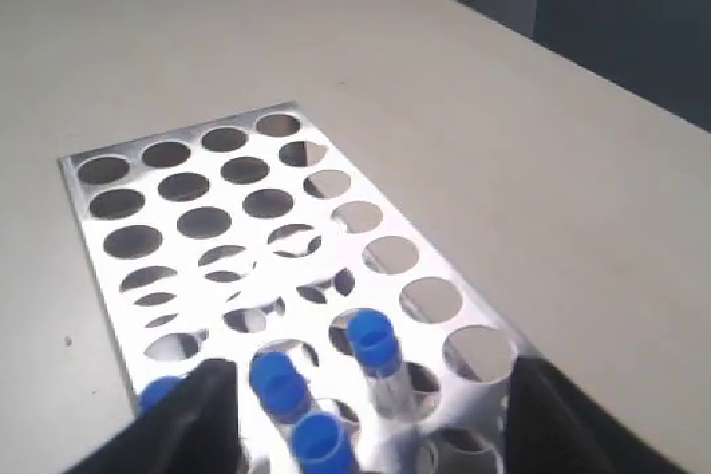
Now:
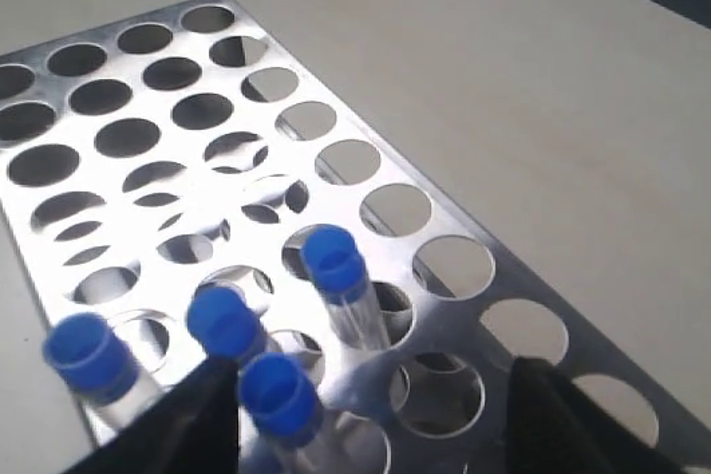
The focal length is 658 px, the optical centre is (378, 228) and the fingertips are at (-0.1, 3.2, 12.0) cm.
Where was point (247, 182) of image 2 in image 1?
[301, 266]
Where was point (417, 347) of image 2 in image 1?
[444, 423]
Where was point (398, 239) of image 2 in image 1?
[431, 325]
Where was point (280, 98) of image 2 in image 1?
[335, 195]
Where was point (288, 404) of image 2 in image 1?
[328, 456]
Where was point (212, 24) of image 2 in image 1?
[281, 130]
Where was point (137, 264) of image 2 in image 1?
[204, 330]
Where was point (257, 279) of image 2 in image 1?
[305, 352]
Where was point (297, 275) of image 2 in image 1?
[342, 350]
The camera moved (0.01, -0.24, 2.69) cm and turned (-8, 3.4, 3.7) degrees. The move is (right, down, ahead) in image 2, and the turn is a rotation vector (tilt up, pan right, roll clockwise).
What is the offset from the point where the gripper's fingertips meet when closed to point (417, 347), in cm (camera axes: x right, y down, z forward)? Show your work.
In image 1: (444, 423)
Lens distortion: small, but the point shifts too little to triangulate reliably
Depth ≈ 15.9 cm
Right of the camera = (x − centre x) × depth ÷ focal length = (417 − 378) × 15.9 ÷ 658 = 0.9 cm
Down from the camera = (y − centre y) × depth ÷ focal length = (347 − 228) × 15.9 ÷ 658 = 2.9 cm
From the fingertips = (right, down, depth) − fingertips = (0.9, 2.9, 15.9) − (-0.1, 3.2, 12.0) = (1.0, -0.3, 3.9) cm
Would closing now pinch that exact spot? no
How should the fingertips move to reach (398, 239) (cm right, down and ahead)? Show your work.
In image 1: (431, 325)
Lens distortion: small
Corrected for the turn = (431, 325) rotated by (8, -3.4, -3.7) degrees = (395, 230)
Disparity in y = 230 − 239 = -9 px, too small to triangulate
Depth ≈ 18.3 cm
Right of the camera = (x − centre x) × depth ÷ focal length = (398 − 378) × 18.3 ÷ 658 = 0.6 cm
Down from the camera = (y − centre y) × depth ÷ focal length = (239 − 228) × 18.3 ÷ 658 = 0.3 cm
From the fingertips = (right, down, depth) − fingertips = (0.6, 0.3, 18.3) − (-0.1, 3.2, 12.0) = (0.7, -2.9, 6.3) cm
Would closing now pinch that exact spot? no
